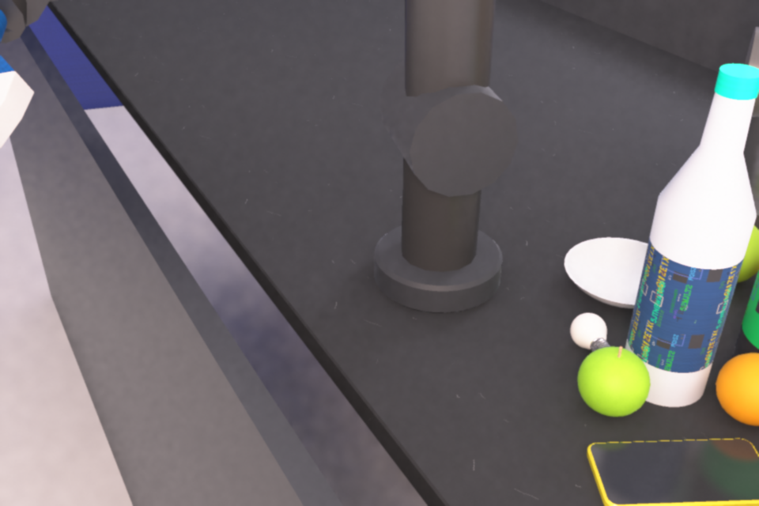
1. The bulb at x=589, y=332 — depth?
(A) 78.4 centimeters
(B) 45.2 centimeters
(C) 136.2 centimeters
(A) 78.4 centimeters
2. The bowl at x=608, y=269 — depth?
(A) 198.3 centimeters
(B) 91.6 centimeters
(B) 91.6 centimeters
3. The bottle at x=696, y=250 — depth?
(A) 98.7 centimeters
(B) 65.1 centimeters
(B) 65.1 centimeters
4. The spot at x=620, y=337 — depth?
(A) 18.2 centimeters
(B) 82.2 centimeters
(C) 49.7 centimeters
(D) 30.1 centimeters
(B) 82.2 centimeters
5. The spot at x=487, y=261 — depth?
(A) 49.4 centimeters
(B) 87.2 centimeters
(B) 87.2 centimeters
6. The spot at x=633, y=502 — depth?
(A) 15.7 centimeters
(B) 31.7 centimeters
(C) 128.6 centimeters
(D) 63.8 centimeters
(D) 63.8 centimeters
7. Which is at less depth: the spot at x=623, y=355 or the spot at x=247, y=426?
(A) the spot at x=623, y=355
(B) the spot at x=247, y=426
(B) the spot at x=247, y=426
